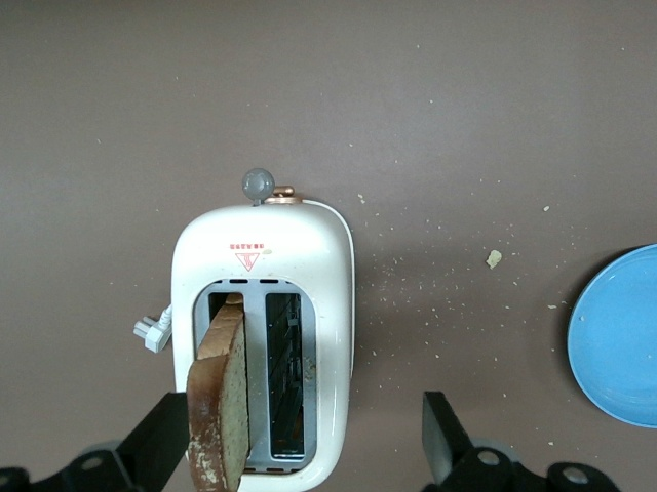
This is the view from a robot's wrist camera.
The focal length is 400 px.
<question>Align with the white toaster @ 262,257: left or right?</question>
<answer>The white toaster @ 262,257? left.</answer>
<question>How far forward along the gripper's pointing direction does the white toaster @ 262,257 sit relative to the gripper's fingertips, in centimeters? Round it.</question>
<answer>Around 12 cm to go.</answer>
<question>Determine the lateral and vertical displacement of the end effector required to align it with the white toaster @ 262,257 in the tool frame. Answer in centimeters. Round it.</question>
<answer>Go 4 cm left and 5 cm up.</answer>
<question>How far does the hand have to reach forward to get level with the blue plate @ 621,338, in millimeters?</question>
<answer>259 mm along the approach axis.</answer>
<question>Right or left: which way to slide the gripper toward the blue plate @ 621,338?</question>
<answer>Pretty sure it's right.</answer>
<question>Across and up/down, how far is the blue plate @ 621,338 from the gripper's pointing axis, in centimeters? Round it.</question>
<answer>It's 32 cm right and 6 cm down.</answer>
